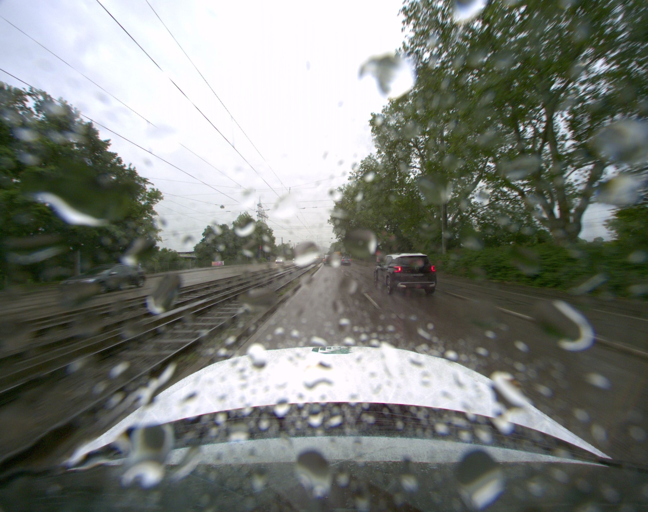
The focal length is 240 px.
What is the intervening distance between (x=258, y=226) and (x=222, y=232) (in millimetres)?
11585

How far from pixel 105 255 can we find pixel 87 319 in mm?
23604

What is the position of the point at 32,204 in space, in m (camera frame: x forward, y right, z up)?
(15.99, -19.55, 3.26)

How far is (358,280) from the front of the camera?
14654 mm

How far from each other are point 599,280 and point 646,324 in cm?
396

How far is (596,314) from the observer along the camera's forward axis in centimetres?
554

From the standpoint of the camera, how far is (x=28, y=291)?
14763 mm

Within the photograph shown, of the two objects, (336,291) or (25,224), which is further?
(25,224)

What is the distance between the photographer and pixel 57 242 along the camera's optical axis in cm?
1878

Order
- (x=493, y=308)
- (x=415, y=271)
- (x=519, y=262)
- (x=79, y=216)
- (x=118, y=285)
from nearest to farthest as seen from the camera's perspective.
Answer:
(x=493, y=308)
(x=415, y=271)
(x=519, y=262)
(x=118, y=285)
(x=79, y=216)

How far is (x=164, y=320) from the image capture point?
274 inches

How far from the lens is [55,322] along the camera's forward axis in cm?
710

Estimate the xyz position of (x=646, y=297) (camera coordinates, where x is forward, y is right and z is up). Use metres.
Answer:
(6.66, 8.74, -1.17)

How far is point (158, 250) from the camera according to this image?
130 ft

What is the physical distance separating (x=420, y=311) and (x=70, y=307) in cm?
1293

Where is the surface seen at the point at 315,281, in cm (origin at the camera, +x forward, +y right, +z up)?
(1484, -81, -160)

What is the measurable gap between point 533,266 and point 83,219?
2938 centimetres

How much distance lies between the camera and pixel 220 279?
714 inches

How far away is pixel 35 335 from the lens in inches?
234

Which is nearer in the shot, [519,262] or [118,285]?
[519,262]

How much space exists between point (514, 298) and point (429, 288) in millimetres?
2414

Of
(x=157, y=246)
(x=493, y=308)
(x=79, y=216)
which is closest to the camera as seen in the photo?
(x=493, y=308)

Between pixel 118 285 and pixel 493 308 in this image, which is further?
pixel 118 285
